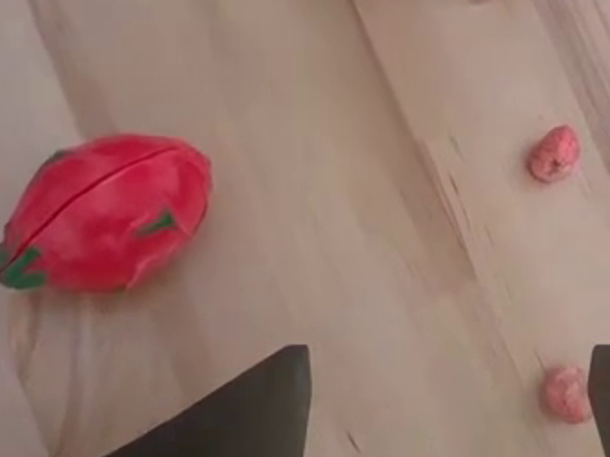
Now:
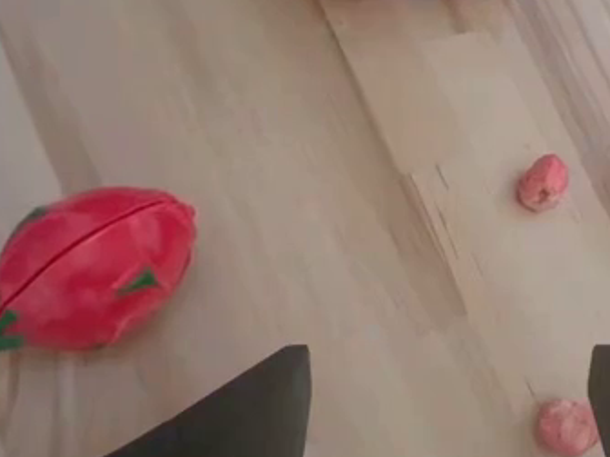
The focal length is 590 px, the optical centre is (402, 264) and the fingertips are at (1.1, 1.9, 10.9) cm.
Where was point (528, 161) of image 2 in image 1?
[540, 132]
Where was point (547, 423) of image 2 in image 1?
[553, 388]
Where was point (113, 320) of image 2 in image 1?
[132, 261]
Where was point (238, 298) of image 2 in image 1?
[252, 252]
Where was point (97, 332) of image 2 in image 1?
[116, 274]
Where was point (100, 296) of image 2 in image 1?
[119, 237]
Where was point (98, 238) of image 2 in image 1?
[117, 179]
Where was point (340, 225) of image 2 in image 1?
[353, 187]
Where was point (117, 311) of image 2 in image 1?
[136, 252]
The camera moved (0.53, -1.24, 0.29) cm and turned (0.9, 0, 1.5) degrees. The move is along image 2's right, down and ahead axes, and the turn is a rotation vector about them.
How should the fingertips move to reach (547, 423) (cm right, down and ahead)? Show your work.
Match in image 1: (553, 388)
Lens distortion: small
Corrected for the turn = (553, 388) rotated by (-0.9, 0, -1.5) degrees = (557, 394)
Shift in y = 394 − 423 = -29 px
Pixels from centre = 394 − 264 = 130 px
Depth = (focal length × move down − pixels from centre × move ahead) ÷ shift = (590 × (-1.24) − 130 × 0.29) ÷ (-29) = (-731.6 − 37.7) ÷ (-29) = -769.3 ÷ (-29) = 26.5 cm
Right of the camera = (x − centre x) × depth ÷ focal length = (547 − 402) × 26.5 ÷ 590 = 6.5 cm
Down from the camera = (y − centre y) × depth ÷ focal length = (423 − 264) × 26.5 ÷ 590 = 7.1 cm
Offset = (right, down, depth) − fingertips = (6.5, 7.1, 26.5) − (1.1, 1.9, 10.9) = (5.4, 5.2, 15.6) cm
Would closing now pinch that exact spot? no
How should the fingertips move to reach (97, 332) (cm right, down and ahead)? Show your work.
Match in image 1: (116, 274)
Lens distortion: small
Corrected for the turn = (116, 274) rotated by (-0.9, 0, -1.5) degrees = (116, 291)
Shift in y = 291 − 332 = -41 px
Pixels from centre = 291 − 264 = 27 px
Depth = (focal length × move down − pixels from centre × move ahead) ÷ shift = (590 × (-1.24) − 27 × 0.29) ÷ (-41) = (-731.6 − 7.83) ÷ (-41) = -739.43 ÷ (-41) = 18.0 cm
Right of the camera = (x − centre x) × depth ÷ focal length = (97 − 402) × 18.0 ÷ 590 = -9.3 cm
Down from the camera = (y − centre y) × depth ÷ focal length = (332 − 264) × 18.0 ÷ 590 = 2.1 cm
Offset = (right, down, depth) − fingertips = (-9.3, 2.1, 18.0) − (1.1, 1.9, 10.9) = (-10.4, 0.2, 7.1) cm
Would closing now pinch that exact spot? no
